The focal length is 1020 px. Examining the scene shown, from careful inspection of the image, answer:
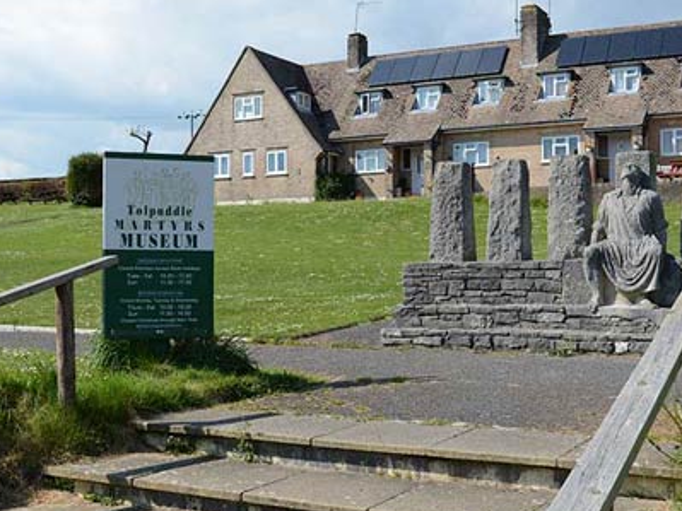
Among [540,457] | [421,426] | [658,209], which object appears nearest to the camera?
[540,457]

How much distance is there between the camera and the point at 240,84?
5236 centimetres

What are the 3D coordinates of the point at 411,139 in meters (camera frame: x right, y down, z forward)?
(3.31, -5.49, 47.97)

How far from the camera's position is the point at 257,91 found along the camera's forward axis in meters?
51.9

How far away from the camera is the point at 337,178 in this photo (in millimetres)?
49641

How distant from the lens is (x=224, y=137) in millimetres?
53062

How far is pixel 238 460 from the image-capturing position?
20.7 ft

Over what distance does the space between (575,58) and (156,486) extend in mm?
43487

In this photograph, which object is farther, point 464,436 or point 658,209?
point 658,209

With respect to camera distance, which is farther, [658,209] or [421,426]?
[658,209]

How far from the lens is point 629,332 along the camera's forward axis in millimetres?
11335

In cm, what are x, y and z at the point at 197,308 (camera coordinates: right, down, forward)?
(-117, 43, 839)

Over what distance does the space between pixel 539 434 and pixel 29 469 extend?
3105mm

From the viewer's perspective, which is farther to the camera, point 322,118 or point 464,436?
point 322,118

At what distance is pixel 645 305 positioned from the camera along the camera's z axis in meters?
11.4

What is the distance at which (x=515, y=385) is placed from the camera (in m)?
8.44

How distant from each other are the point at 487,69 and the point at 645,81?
7.62m

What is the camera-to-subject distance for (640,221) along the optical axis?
1132 cm

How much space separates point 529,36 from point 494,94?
10.7ft

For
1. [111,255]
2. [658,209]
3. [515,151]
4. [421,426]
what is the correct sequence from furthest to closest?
[515,151], [658,209], [111,255], [421,426]

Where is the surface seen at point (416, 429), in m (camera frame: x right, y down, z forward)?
(0.47, 1.09, 6.32)

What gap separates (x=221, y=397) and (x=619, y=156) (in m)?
6.29

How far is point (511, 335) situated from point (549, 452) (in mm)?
6784
